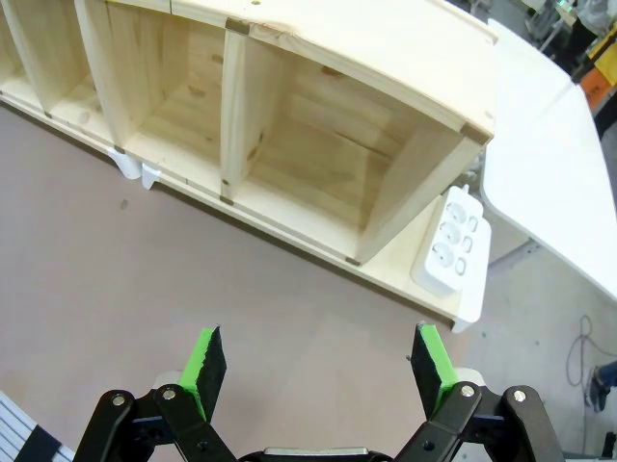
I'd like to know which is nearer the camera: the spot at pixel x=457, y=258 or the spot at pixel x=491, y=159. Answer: The spot at pixel x=457, y=258.
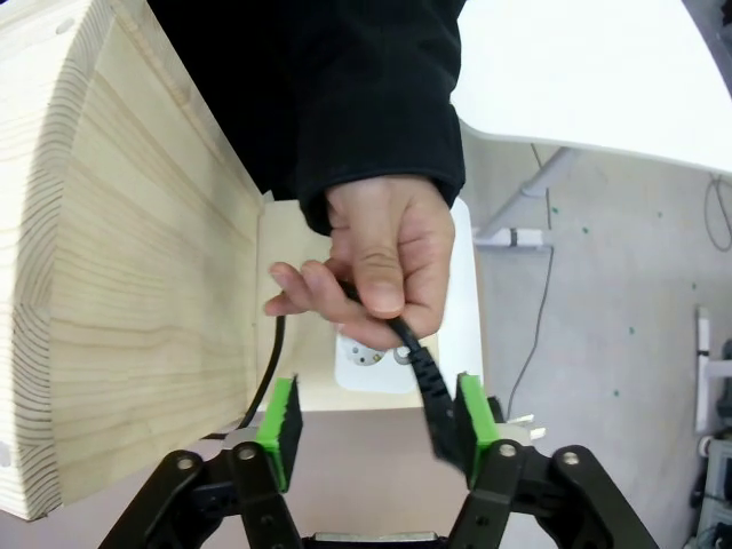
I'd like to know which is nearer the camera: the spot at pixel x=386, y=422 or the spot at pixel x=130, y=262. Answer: The spot at pixel x=130, y=262.
